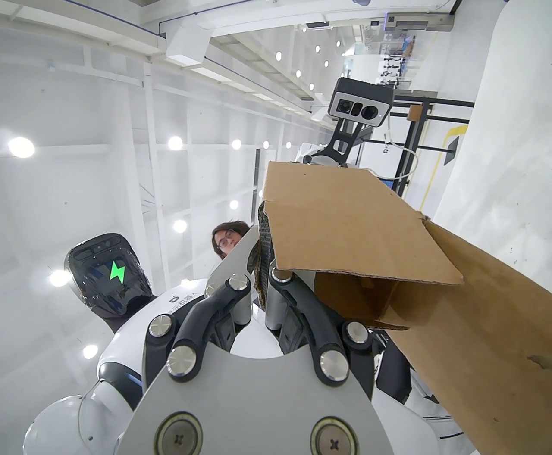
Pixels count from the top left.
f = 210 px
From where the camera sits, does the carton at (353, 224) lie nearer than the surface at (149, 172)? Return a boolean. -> true
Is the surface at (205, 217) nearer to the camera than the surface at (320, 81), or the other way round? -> the surface at (205, 217)
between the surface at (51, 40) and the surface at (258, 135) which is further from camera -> the surface at (258, 135)
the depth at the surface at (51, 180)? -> 2.52 m
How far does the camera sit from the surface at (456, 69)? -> 2.39 m
